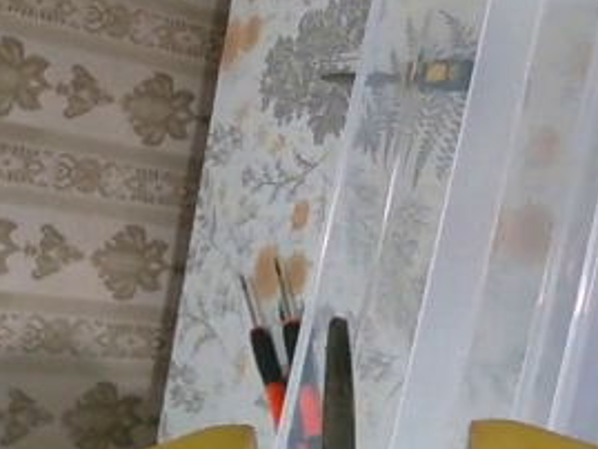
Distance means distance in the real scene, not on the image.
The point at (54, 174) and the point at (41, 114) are 5.3 centimetres apart.
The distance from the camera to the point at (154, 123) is 80.2 centimetres.
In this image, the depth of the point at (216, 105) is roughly 73.3 centimetres.
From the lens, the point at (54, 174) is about 76.4 centimetres away.
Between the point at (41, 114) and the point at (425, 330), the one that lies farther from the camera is the point at (41, 114).
